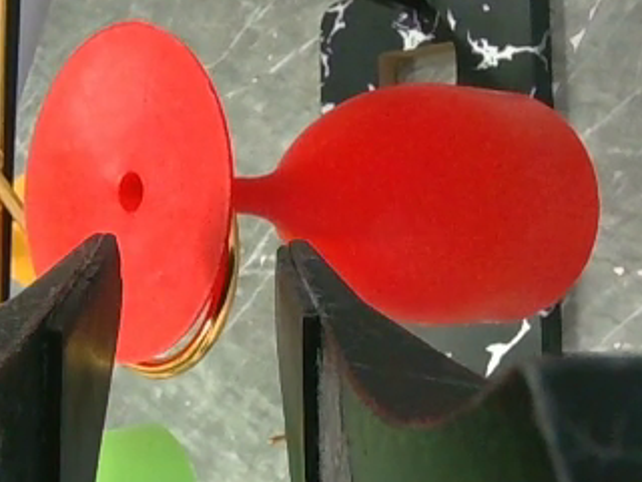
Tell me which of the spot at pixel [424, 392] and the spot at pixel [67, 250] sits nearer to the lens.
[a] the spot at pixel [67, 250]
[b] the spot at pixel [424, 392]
[b]

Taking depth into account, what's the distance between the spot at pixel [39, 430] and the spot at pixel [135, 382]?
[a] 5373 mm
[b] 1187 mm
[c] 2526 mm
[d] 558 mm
[d]

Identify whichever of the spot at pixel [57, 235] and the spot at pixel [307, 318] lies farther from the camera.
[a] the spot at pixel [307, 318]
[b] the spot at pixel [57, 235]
[b]

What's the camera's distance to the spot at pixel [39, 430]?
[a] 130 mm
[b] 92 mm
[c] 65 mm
[b]

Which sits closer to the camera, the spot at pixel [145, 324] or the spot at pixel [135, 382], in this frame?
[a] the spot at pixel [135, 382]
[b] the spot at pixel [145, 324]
[b]

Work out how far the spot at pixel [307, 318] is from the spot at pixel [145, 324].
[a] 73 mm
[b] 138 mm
[a]

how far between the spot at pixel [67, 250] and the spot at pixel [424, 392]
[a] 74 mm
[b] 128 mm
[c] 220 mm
[b]

